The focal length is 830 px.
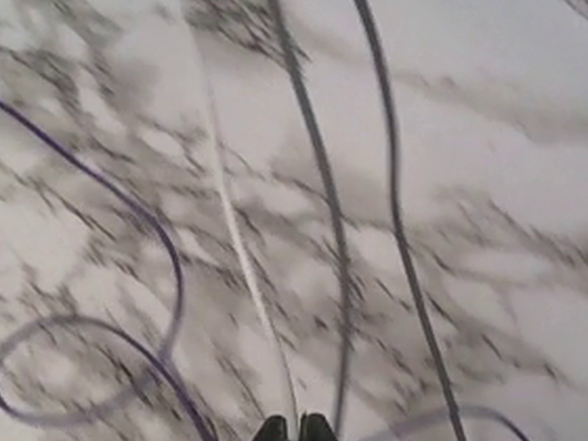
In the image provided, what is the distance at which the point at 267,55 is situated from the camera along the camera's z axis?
341 millimetres

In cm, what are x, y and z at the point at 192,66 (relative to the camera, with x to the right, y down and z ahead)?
(-4.0, -6.0, 34.1)

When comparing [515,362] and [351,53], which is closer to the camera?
[515,362]

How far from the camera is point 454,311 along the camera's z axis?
275 millimetres

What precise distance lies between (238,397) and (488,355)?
8.3cm

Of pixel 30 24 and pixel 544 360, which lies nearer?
pixel 544 360

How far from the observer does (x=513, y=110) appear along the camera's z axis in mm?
317

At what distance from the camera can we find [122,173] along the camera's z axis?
0.317m

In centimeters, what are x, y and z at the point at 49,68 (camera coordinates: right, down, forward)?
(-9.9, -6.1, 34.7)

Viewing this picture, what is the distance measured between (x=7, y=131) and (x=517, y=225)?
0.651 ft

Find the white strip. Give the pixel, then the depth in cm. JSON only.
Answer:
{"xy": [234, 227], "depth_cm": 30.0}

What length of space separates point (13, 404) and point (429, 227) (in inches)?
6.10

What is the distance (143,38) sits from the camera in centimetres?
35.1

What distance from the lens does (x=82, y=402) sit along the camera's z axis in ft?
0.886

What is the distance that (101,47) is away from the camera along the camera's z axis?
35.1cm

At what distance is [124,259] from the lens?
0.976 ft

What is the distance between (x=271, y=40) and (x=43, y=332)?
0.147 m

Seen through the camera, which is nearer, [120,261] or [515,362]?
[515,362]
